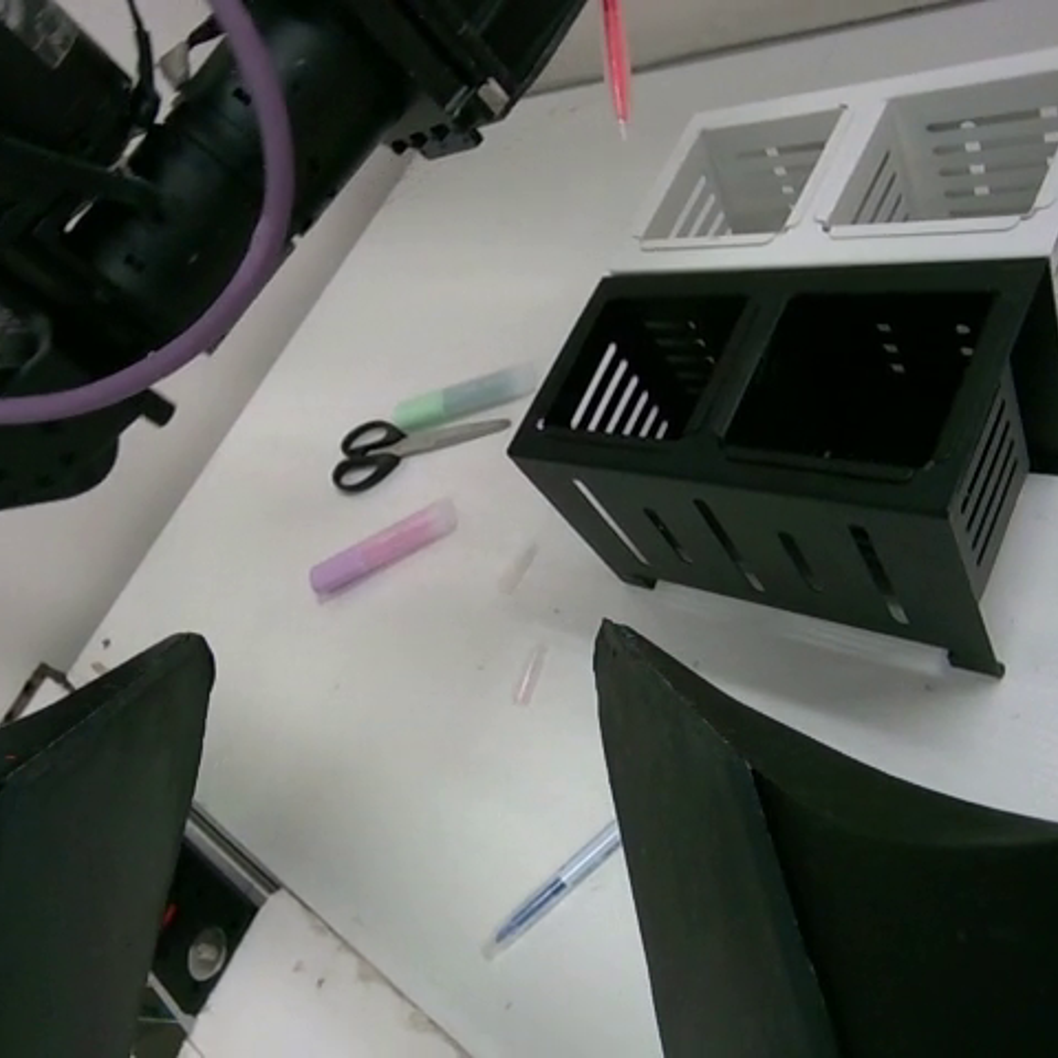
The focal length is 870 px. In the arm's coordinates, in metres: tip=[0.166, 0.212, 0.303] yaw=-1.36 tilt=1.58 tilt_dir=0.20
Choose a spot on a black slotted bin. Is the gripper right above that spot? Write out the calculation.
Black slotted bin: at (895, 384)
Where the gripper would land: (852, 988)
Error right in the picture ~ 0.104 m
Error up in the picture ~ 0.202 m
Picture right, in the arm's axes = (cos(yaw), sin(yaw)) = (cos(-1.36), sin(-1.36)) = (0.209, -0.978)
Picture up, in the arm's axes = (-sin(yaw), cos(yaw)) = (0.978, 0.209)
Move = error right * picture right + error up * picture up = 0.104 * (0.209, -0.978) + 0.202 * (0.978, 0.209) = (0.219, -0.059) m
New position = tip + move = (0.166, 0.212) + (0.219, -0.059) = (0.385, 0.153) m
Length of the move = sqrt(0.219**2 + (-0.059)**2) = 0.227 m
Lined up (within 0.02 m)? 0.227 >= 0.02, so no
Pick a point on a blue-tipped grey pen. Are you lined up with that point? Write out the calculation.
Blue-tipped grey pen: at (587, 860)
Where the gripper would land: (852, 988)
Error right in the picture ~ -0.099 m
Error up in the picture ~ 0.069 m
Picture right, in the arm's axes = (cos(yaw), sin(yaw)) = (cos(-1.36), sin(-1.36)) = (0.209, -0.978)
Picture up, in the arm's axes = (-sin(yaw), cos(yaw)) = (0.978, 0.209)
Move = error right * picture right + error up * picture up = -0.099 * (0.209, -0.978) + 0.069 * (0.978, 0.209) = (0.047, 0.111) m
New position = tip + move = (0.166, 0.212) + (0.047, 0.111) = (0.213, 0.323) m
Length of the move = sqrt(0.047**2 + 0.111**2) = 0.121 m
Lined up (within 0.02 m)? 0.121 >= 0.02, so no
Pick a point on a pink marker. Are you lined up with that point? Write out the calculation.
Pink marker: at (424, 527)
Where the gripper would land: (852, 988)
Error right in the picture ~ -0.181 m
Error up in the picture ~ 0.309 m
Picture right, in the arm's axes = (cos(yaw), sin(yaw)) = (cos(-1.36), sin(-1.36)) = (0.209, -0.978)
Picture up, in the arm's axes = (-sin(yaw), cos(yaw)) = (0.978, 0.209)
Move = error right * picture right + error up * picture up = -0.181 * (0.209, -0.978) + 0.309 * (0.978, 0.209) = (0.264, 0.242) m
New position = tip + move = (0.166, 0.212) + (0.264, 0.242) = (0.430, 0.454) m
Length of the move = sqrt(0.264**2 + 0.242**2) = 0.358 m
Lined up (within 0.02 m)? 0.358 >= 0.02, so no
